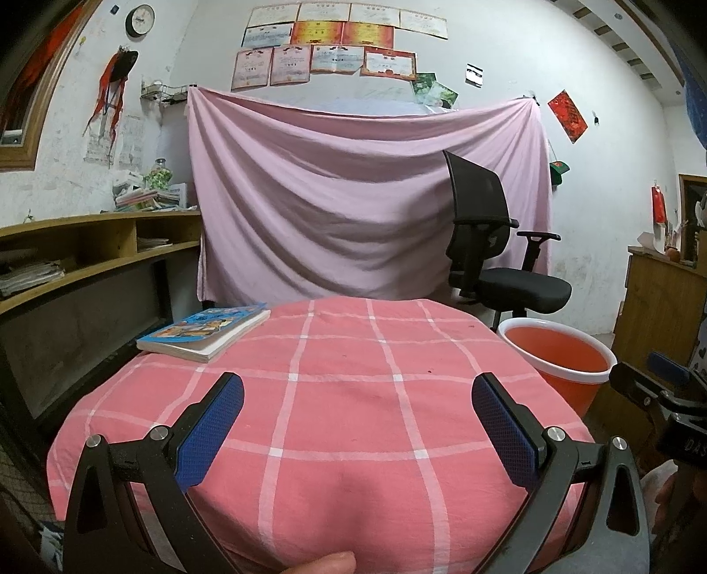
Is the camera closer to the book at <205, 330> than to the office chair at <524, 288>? yes
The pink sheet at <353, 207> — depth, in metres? 1.128
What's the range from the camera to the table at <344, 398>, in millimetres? 239
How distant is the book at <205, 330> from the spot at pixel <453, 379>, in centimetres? 31.7
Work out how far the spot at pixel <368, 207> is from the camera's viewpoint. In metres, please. 1.138
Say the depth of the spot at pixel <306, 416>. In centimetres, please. 21.4
